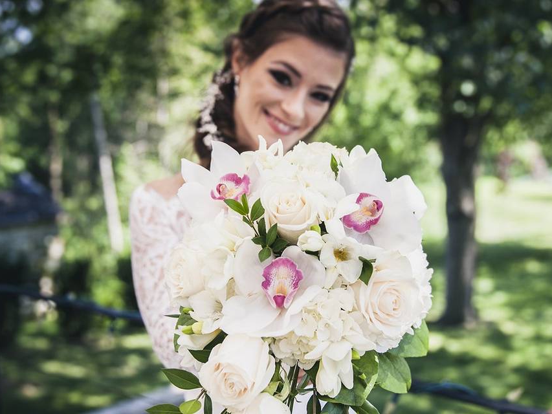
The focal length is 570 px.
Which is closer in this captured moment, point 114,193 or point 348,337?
point 348,337

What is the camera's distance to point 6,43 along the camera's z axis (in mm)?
7379

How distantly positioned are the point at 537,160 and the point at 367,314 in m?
48.2

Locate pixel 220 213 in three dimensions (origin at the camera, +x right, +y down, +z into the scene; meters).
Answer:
(-0.10, 0.01, 1.04)

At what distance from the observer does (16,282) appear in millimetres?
8842

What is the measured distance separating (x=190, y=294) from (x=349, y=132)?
1019cm

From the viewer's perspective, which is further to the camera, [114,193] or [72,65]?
[114,193]

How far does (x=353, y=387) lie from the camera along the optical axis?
3.30ft

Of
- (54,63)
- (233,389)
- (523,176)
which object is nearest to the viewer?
(233,389)

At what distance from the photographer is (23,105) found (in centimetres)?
1495

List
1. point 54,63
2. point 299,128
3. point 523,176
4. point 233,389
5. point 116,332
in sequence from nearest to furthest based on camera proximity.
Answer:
1. point 233,389
2. point 299,128
3. point 54,63
4. point 116,332
5. point 523,176

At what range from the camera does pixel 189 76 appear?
32.4ft

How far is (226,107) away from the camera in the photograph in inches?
86.0

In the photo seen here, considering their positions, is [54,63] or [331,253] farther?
[54,63]

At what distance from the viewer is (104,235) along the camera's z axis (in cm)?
2408

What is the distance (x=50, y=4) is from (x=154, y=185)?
5.83 meters

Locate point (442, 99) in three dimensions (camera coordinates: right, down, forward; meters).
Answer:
(2.22, -1.44, 7.57)

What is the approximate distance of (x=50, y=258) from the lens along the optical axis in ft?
46.3

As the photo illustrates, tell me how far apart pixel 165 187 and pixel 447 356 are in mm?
6931

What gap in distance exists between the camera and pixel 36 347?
30.0 ft

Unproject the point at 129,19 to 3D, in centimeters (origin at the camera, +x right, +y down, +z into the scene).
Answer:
(-225, -289, 882)

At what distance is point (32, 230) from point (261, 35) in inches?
690

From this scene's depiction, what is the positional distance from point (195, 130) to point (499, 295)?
35.3 ft
